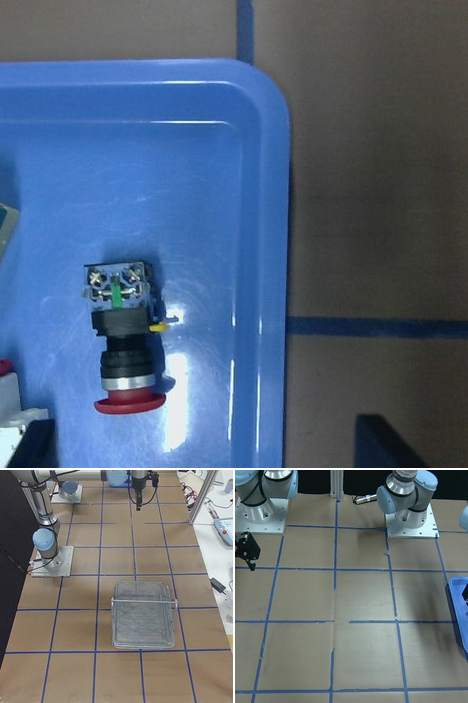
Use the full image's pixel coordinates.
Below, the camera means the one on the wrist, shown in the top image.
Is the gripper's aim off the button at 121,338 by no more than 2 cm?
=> No.
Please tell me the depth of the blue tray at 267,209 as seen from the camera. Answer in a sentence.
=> The blue tray at 267,209 is at a depth of 24.8 cm.
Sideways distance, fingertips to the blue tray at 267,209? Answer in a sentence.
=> Relative to the jaws, the side-to-side position of the blue tray at 267,209 is 4.0 cm to the right.
